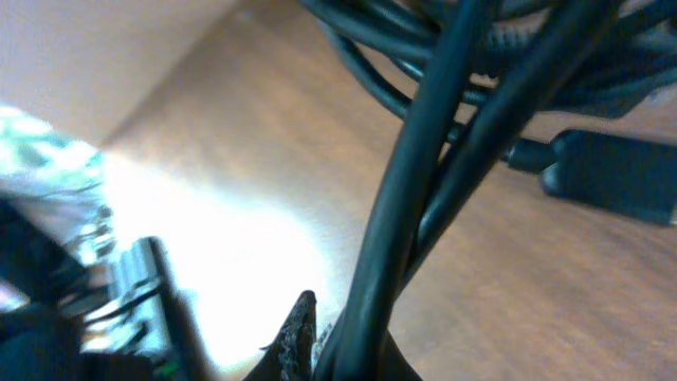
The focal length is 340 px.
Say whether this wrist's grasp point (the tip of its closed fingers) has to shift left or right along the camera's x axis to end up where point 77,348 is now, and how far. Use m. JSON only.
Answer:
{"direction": "left", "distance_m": 0.182}

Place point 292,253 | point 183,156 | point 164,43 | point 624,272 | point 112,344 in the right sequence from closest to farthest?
point 624,272 → point 292,253 → point 112,344 → point 183,156 → point 164,43

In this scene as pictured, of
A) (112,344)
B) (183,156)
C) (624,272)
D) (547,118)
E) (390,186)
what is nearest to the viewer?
(390,186)

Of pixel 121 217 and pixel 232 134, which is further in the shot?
pixel 121 217

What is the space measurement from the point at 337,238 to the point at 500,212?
0.138m

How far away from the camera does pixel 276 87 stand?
475 mm

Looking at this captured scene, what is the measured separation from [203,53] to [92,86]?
0.211 metres

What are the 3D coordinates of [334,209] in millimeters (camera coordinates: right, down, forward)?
(-1, 19, 333)

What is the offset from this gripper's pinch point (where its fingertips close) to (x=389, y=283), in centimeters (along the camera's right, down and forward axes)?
(1.0, -1.8, -3.4)

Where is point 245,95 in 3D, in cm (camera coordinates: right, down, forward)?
(-13.2, -13.7, 50.5)

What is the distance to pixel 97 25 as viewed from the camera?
1.909 ft

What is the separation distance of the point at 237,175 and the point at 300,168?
3.89 inches

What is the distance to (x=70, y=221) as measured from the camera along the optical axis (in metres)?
2.238

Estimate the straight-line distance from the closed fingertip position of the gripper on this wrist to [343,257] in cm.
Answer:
21.1

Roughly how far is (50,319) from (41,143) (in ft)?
8.038

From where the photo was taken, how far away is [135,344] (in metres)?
0.343

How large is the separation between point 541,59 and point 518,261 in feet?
0.684

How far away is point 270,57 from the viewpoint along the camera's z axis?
0.520 metres

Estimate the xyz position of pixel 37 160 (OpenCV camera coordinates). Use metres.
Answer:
(-1.832, -0.177, 2.090)

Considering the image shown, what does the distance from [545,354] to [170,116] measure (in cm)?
61.2

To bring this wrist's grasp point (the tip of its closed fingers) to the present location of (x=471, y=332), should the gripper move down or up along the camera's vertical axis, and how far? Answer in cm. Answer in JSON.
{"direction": "down", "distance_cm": 6.2}

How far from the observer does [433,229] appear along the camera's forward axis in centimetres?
6.5

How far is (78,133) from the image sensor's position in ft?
2.173

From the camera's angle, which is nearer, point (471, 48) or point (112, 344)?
point (471, 48)

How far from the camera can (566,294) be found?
214 millimetres

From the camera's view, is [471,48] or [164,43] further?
[164,43]

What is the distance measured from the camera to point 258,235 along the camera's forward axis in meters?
0.368
